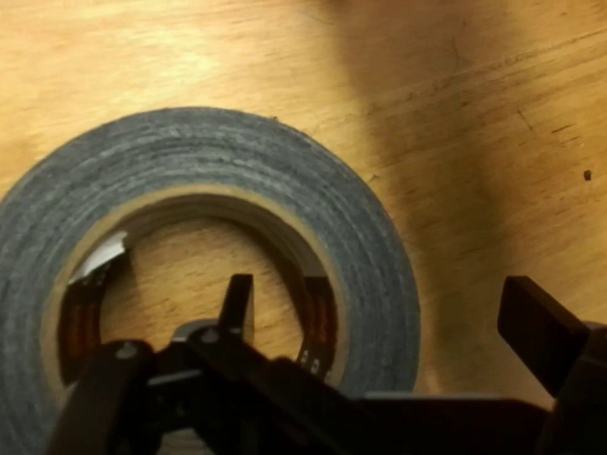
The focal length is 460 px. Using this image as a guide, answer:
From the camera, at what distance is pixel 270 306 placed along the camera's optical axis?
0.18m

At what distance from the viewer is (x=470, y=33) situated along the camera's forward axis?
0.21 metres

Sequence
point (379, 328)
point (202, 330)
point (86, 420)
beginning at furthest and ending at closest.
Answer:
point (379, 328)
point (202, 330)
point (86, 420)

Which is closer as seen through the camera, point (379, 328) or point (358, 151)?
point (379, 328)

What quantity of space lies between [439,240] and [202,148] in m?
0.11

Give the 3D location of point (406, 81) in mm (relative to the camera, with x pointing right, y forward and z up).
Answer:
(44, 201, 63)

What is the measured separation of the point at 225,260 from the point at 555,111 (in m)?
0.16

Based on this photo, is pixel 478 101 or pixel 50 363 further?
pixel 478 101

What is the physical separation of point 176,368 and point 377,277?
0.06 meters

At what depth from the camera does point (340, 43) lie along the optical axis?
197 mm

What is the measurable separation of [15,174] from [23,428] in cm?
9.3

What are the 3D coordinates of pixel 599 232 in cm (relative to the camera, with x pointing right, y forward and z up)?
(13.2, 21.0, -0.2)

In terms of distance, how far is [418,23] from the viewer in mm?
205

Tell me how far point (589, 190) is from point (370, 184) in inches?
4.04

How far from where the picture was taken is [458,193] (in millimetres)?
199

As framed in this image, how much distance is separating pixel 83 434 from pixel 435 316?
0.14 m

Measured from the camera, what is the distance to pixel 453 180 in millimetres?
200

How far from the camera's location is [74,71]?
175 mm

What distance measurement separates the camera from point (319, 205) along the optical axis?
5.42 inches

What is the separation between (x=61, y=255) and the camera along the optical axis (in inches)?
4.83

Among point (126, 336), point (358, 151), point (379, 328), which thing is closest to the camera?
point (379, 328)

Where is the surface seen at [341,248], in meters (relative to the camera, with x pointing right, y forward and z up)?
(0.011, 0.137, -0.006)

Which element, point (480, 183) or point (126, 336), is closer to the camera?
point (126, 336)
